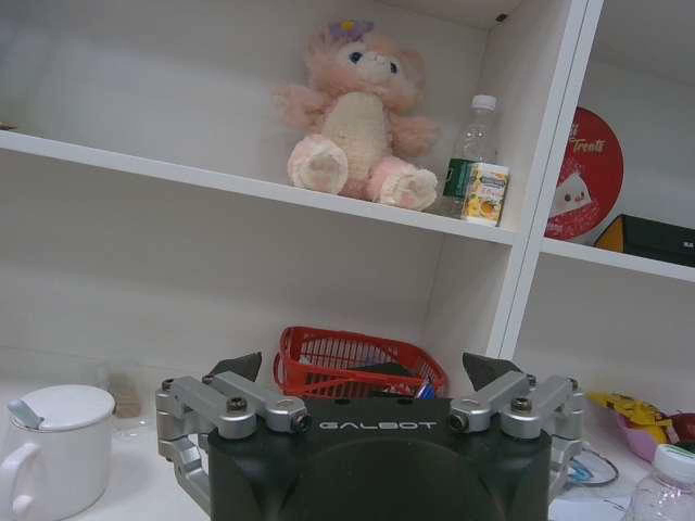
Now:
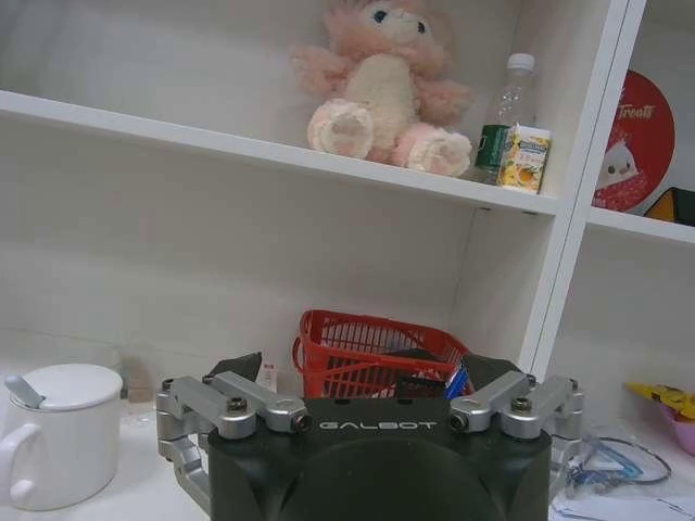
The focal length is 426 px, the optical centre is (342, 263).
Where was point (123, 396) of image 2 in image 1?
[113, 413]
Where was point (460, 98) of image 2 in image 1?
[430, 133]
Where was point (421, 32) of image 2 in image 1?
[394, 72]
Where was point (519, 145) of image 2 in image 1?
[481, 180]
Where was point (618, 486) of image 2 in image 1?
[570, 489]
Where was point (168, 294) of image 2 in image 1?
[154, 312]
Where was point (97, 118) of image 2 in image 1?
[92, 156]
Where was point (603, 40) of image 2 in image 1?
[552, 91]
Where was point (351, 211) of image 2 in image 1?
[329, 233]
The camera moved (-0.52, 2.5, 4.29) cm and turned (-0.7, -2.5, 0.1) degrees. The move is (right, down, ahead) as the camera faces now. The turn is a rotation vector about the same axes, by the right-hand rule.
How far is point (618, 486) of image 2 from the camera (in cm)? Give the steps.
Match in image 1: (570, 489)
Lens distortion: small
Corrected for the turn = (570, 489) rotated by (0.7, 2.5, -0.1) degrees = (593, 487)
Parallax in x = 593 - 618 = -25 px
Pixels from centre = 593 - 342 = 251 px
Depth = (focal length * move right - pixels from centre * move ahead) / parallax = (426 * (-0.52) - 251 * 4.29) / (-25) = (-221.52 - 1076.79) / (-25) = -1298.31 / (-25) = 51.9 cm
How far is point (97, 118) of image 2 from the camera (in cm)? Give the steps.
Match in image 1: (92, 156)
Lens distortion: small
Corrected for the turn = (92, 156) rotated by (0.7, 2.5, -0.1) degrees = (115, 154)
Parallax in y = 154 - 118 = 36 px
Pixels from centre = 154 - 263 = -109 px
Depth = (focal length * move down - pixels from centre * move ahead) / parallax = (426 * 2.5 - (-109) * 4.29) / 36 = (1065 - (-467.61)) / 36 = 1532.61 / 36 = 42.6 cm
